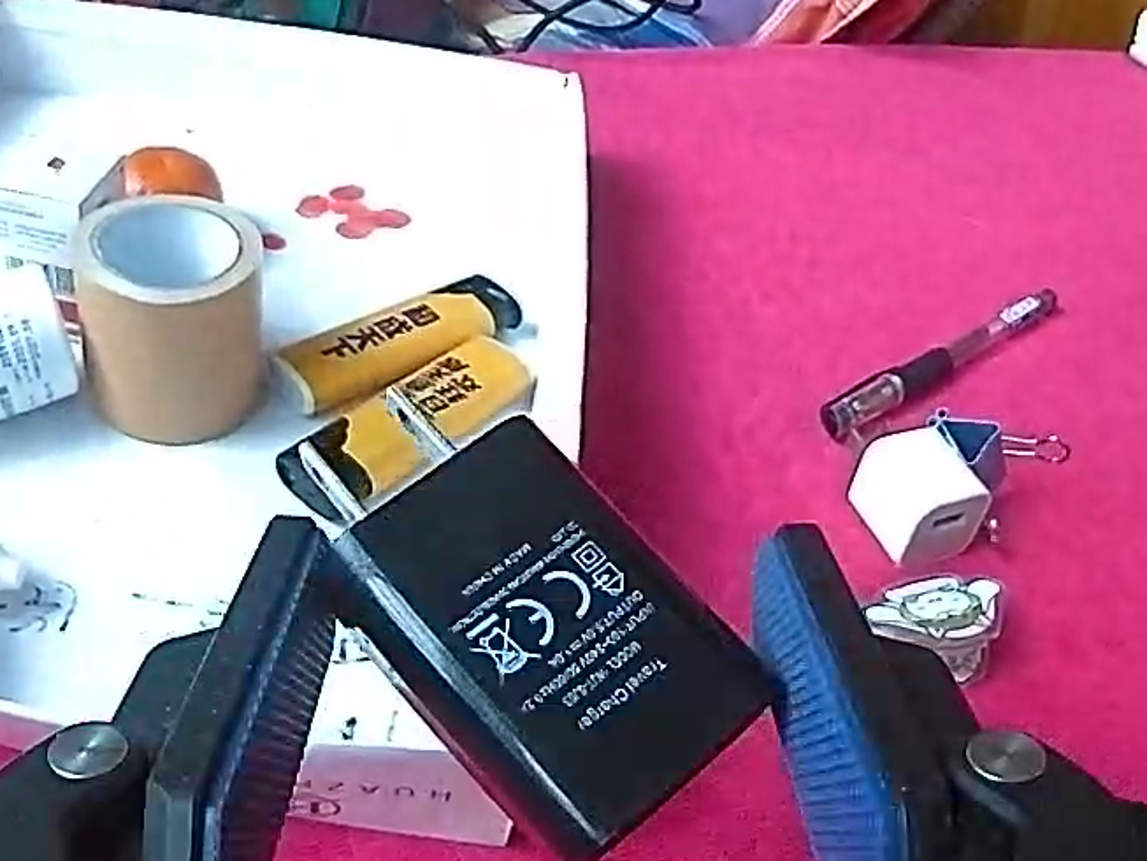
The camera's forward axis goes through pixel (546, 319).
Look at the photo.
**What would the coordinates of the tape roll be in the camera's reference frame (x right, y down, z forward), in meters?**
[-0.093, 0.023, 0.260]

